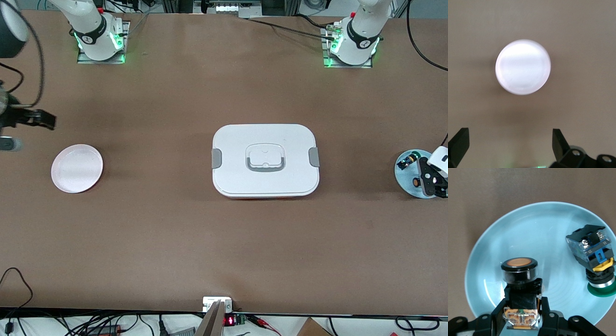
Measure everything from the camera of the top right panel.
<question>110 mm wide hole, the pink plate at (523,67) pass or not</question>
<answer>no</answer>
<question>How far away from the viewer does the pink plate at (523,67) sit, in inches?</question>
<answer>approx. 19.5 in</answer>
